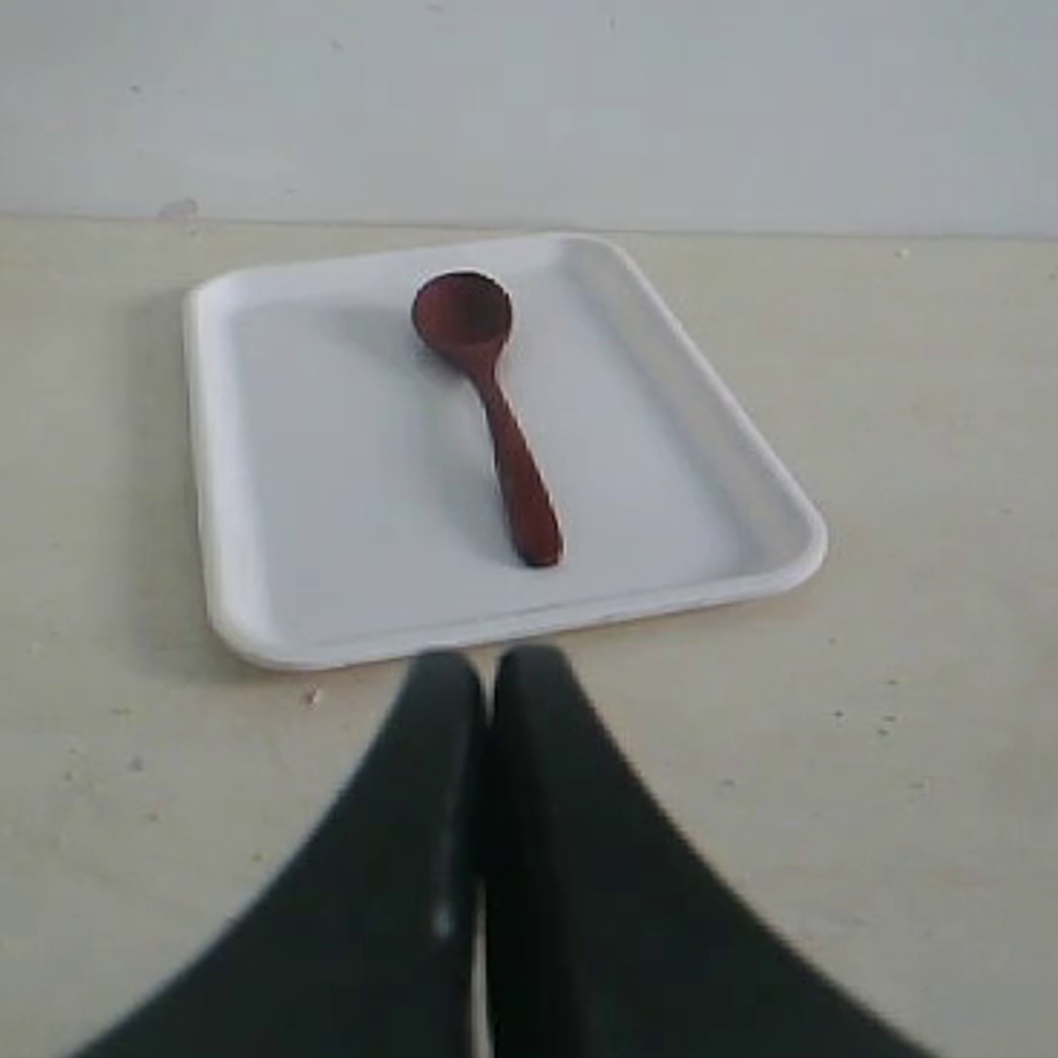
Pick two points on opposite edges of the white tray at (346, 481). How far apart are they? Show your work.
True size ≈ 19.7 cm
Opposite edges: (199, 480), (744, 412)
Apparent size = √((744 - 199)² + (480 - 412)²) = 549 px
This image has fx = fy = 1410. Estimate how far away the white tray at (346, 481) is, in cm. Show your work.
Distance = focal length · true size / apparent size = 1410 · 19.7 / 549 = 50.6 cm
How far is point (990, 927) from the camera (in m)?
0.338
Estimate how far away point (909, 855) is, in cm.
35.7
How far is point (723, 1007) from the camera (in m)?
0.069
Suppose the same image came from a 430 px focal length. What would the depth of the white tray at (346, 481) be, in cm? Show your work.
Distance = focal length · true size / apparent size = 430 · 19.7 / 549 = 15.4 cm
